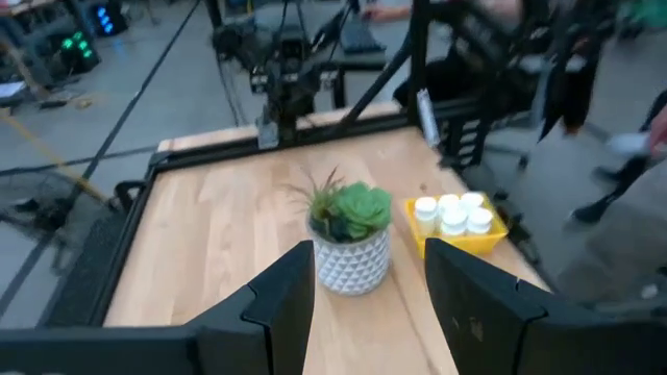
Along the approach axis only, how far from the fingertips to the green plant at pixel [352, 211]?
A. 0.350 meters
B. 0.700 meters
A
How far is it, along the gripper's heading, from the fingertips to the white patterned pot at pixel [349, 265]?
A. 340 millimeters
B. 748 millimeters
A
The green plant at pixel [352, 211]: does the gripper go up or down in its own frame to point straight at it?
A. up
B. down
B
